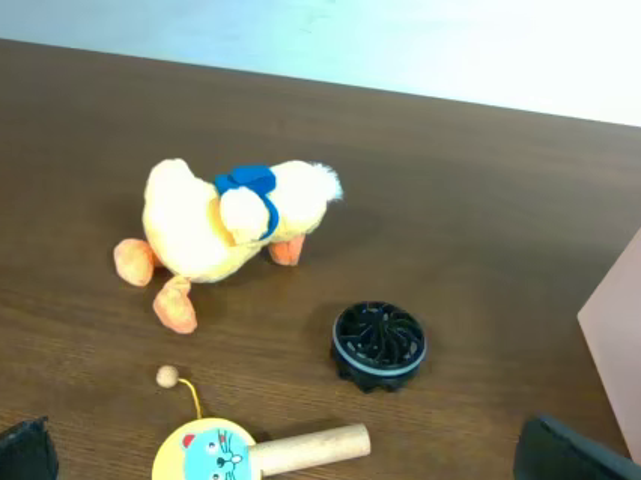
Q: Which sideways nudge to the yellow plush duck at (212,223) is the risky one with the black round wheel-like toy at (379,345) nearby, left or right from the camera's view?
A: right
Q: If the left and right halves of the photo were swapped, would the yellow plush duck at (212,223) end up in the right half?
A: yes
